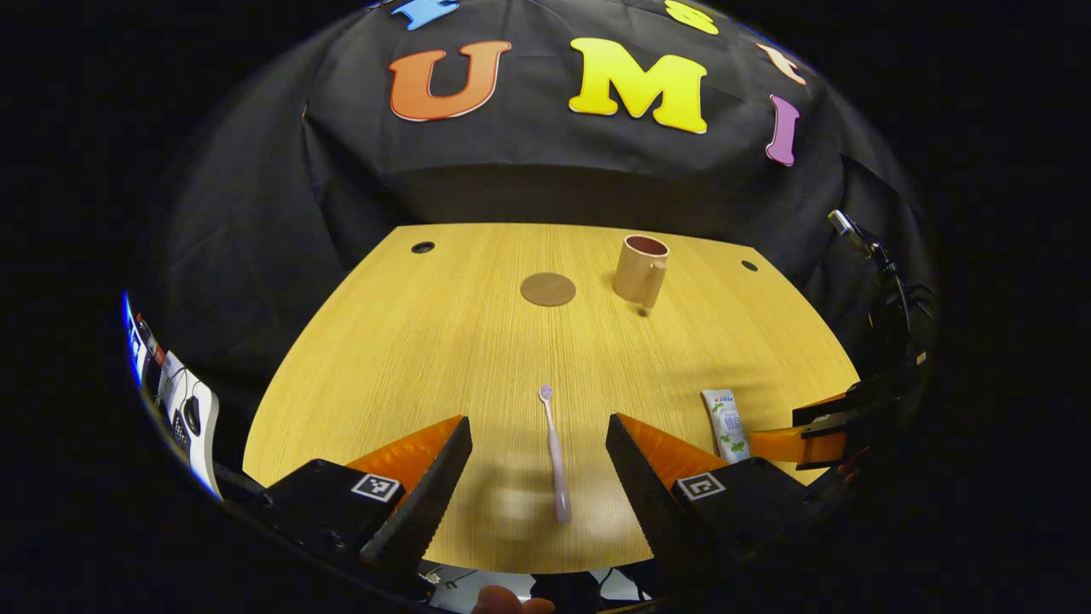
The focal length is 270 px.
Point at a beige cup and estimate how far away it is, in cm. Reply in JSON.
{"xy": [641, 269], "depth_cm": 33.5}
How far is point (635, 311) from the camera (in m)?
0.363
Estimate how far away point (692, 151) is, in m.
0.432
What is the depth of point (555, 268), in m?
0.437
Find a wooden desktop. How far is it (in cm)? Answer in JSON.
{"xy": [409, 341], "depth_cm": 30.4}
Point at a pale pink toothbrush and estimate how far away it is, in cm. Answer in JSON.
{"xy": [556, 452], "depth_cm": 20.6}
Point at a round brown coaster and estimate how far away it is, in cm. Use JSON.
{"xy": [548, 289], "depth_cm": 39.3}
